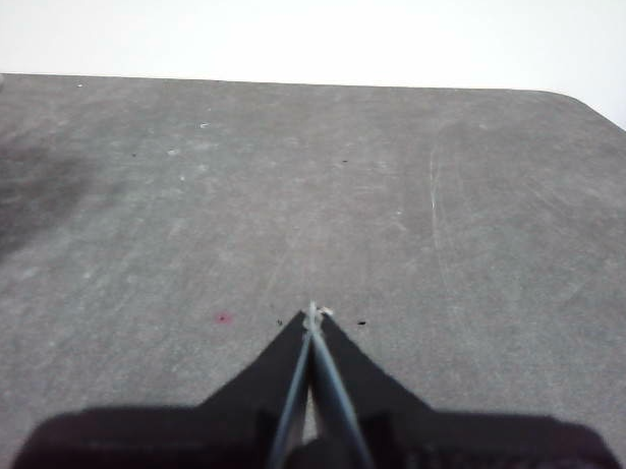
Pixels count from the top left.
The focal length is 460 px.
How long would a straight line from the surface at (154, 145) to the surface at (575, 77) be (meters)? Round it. Around 0.63 m, point to point.
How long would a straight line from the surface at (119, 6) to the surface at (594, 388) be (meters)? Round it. Around 0.72 m, point to point.
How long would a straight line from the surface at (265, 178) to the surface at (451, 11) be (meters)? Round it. Around 0.43 m, point to point.
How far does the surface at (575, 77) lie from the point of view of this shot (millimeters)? The camera is 702 mm from the surface at (575, 77).
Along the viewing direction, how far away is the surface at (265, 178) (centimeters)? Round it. About 45 cm from the camera.
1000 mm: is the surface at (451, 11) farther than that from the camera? nope
